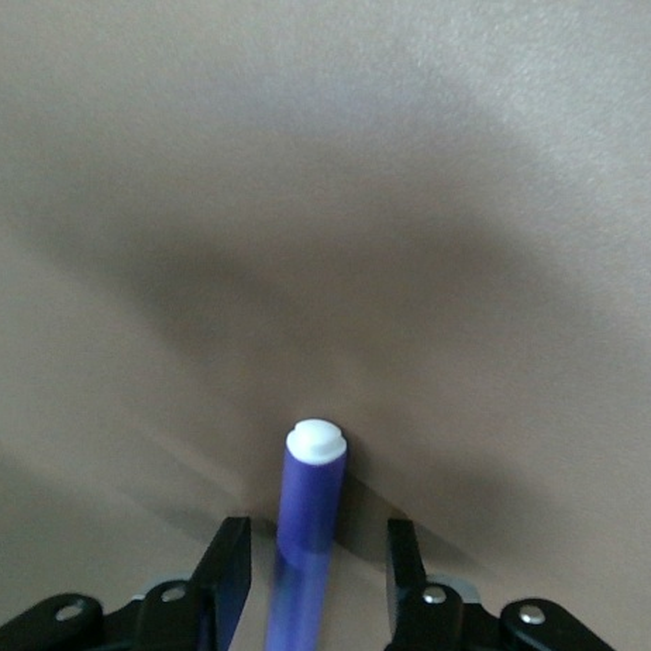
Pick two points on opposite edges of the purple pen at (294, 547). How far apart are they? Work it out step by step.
Actual span: about 1.5 cm
Edge pixels: (275, 545), (329, 553)
Span in pixels = sqrt((329 - 275)^2 + (553 - 545)^2) = 55 px
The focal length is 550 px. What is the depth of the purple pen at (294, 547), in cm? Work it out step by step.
Distance from the camera = focal length * actual span / span in pixels = 550 * 1.5 / 55 = 15.0 cm
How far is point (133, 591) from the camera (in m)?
0.175
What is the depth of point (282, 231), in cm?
12.7
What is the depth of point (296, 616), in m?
0.158
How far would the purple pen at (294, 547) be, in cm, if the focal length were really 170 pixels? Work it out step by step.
Distance from the camera = focal length * actual span / span in pixels = 170 * 1.5 / 55 = 4.6 cm
